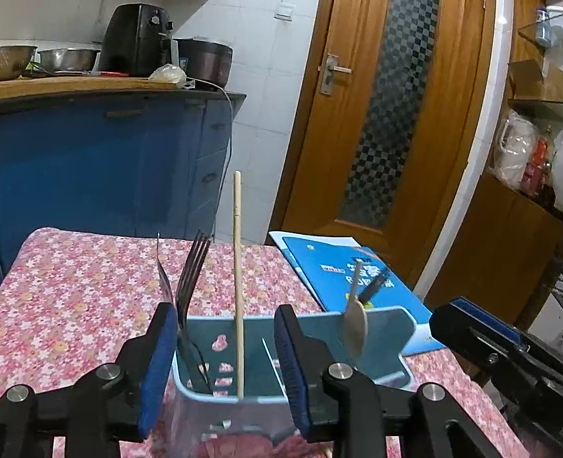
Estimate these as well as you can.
**Question:** Say which is nearer to the lens: the surface at (224, 233) or the surface at (310, 102).
**Answer:** the surface at (310, 102)

**Question:** From where this photo was taken, how far away is the surface at (350, 135)?
**Answer:** 4.3 feet

**Question:** does the surface at (169, 35) sit closer to the lens than the surface at (462, 216) does
Reply YES or NO.
**Answer:** YES

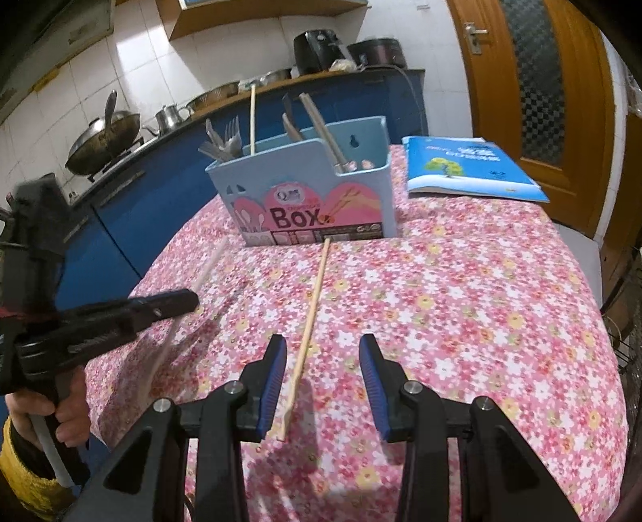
**Question:** Say which is nearer to the lens: the surface at (139, 438) or the surface at (265, 456).
**Answer:** the surface at (139, 438)

**Question:** From where this photo was taken, how far away is the surface at (238, 91)?
**Answer:** 2.4 feet

**Question:** does the surface at (255, 400) sit closer to the lens than the surface at (433, 327) does
Reply YES or NO.
**Answer:** YES

